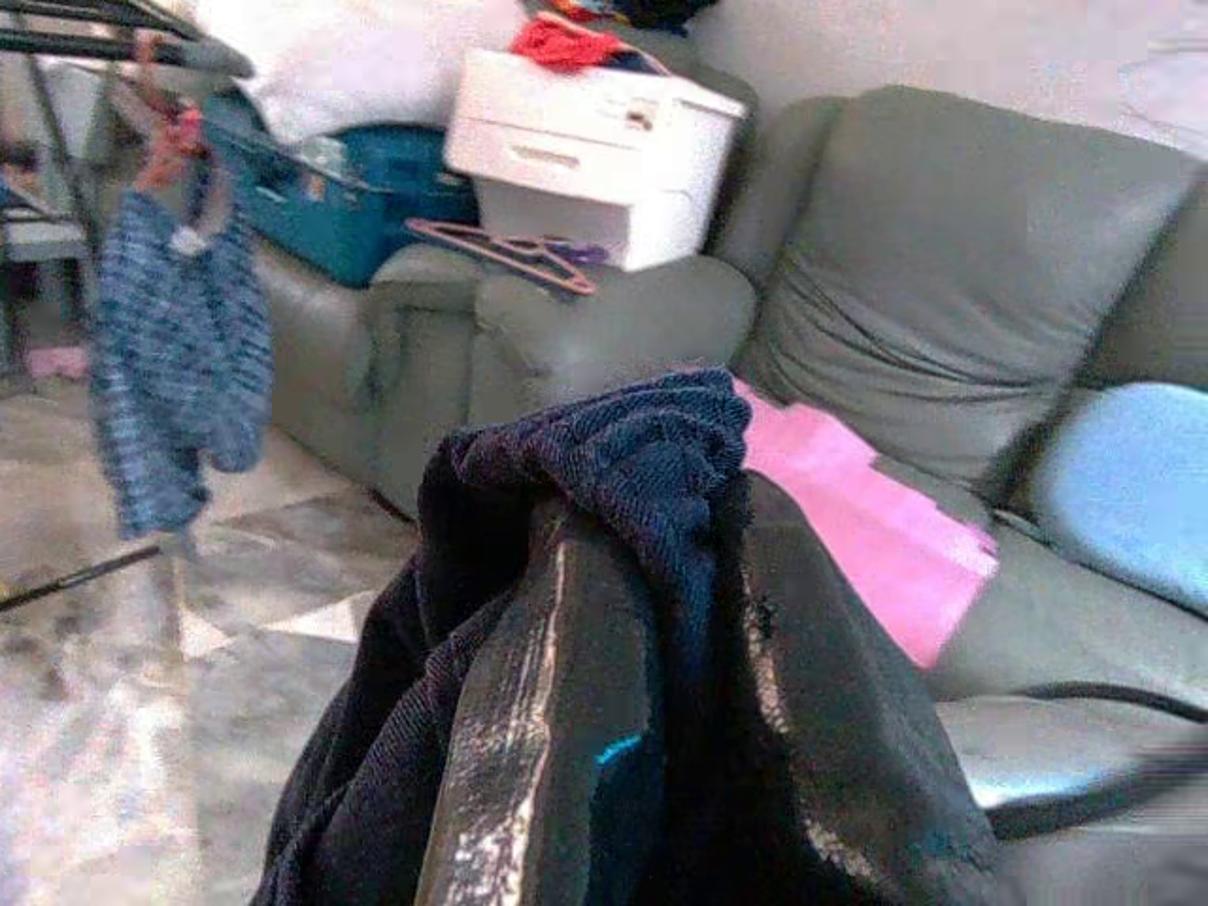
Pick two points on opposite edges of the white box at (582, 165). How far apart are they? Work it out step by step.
Physical size ≈ 25.7 cm
Edges: (562, 239), (610, 68)
Size in the image = √((610 − 562)² + (239 − 68)²) = 178 px
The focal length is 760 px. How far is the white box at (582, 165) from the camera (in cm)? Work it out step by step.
Distance = focal length × physical size / size in the image = 760 × 25.7 / 178 = 109.7 cm
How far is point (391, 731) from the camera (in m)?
0.085
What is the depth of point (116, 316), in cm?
77.7
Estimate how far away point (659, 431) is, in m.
0.080
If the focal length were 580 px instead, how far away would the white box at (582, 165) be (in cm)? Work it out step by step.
Distance = focal length × physical size / size in the image = 580 × 25.7 / 178 = 83.7 cm
